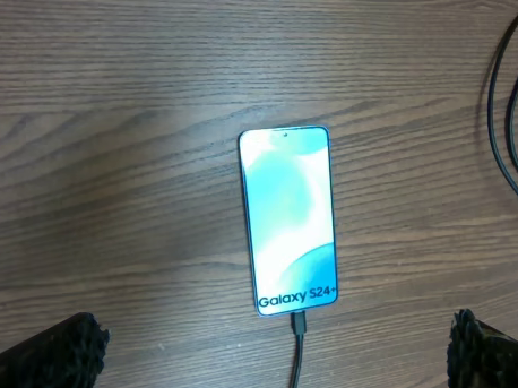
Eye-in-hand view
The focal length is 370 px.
**Fingertips: closer than 0.3 m to the phone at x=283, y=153?**
yes

